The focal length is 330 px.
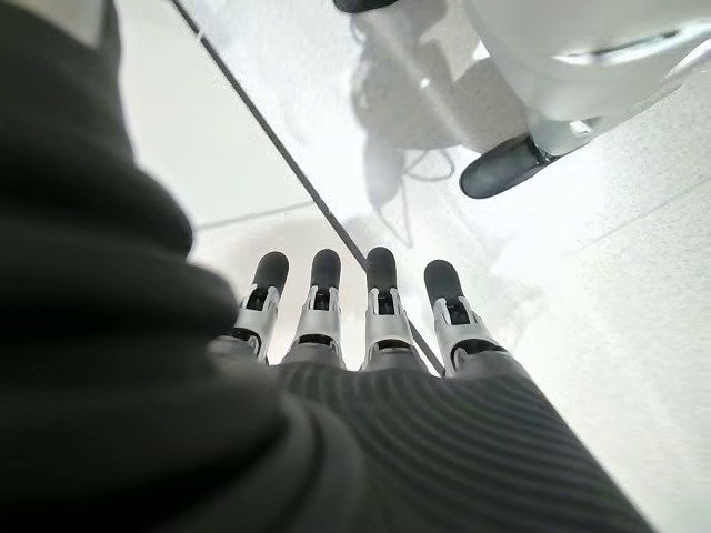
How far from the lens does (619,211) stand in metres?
0.457

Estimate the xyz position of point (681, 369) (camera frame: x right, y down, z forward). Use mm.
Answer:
(525, 150, 475)

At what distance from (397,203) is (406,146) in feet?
0.301

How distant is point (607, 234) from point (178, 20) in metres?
0.731

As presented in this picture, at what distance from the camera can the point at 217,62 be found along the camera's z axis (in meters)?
0.559

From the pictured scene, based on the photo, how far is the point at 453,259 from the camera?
54.9 centimetres

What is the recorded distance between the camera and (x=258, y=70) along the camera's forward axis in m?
0.579

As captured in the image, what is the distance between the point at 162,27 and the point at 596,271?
0.726 meters

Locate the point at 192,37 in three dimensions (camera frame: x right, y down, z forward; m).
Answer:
(-0.217, -0.375, 0.536)

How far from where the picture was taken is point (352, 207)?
58.5 centimetres

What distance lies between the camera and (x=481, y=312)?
1.821ft

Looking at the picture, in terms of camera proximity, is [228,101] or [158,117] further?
[228,101]

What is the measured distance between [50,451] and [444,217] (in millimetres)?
555

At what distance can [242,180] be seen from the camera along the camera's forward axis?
41.5 centimetres

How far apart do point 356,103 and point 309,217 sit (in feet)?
0.684

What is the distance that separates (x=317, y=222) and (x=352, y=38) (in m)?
0.295

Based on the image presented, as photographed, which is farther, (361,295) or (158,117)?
(361,295)

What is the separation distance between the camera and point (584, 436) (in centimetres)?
54.2

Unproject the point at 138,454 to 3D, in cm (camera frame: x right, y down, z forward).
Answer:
(-2.5, 2.5, 4.4)

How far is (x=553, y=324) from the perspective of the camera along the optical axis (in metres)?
0.521
